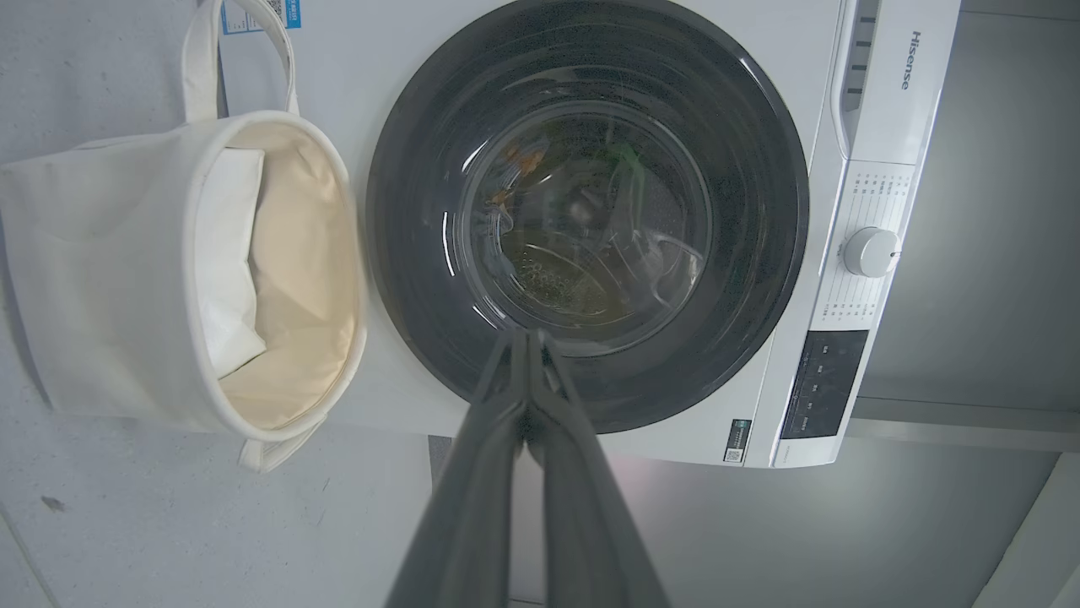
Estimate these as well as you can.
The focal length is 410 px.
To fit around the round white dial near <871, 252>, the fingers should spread 2.2 inches.
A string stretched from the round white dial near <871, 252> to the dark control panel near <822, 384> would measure 7.0 inches.
